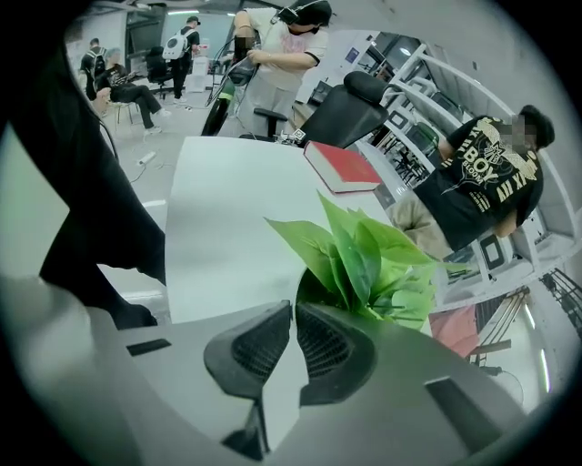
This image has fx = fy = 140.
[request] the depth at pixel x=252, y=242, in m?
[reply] 0.211
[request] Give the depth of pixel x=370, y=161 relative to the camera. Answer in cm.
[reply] 121.0
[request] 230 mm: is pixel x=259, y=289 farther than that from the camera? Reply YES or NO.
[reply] NO
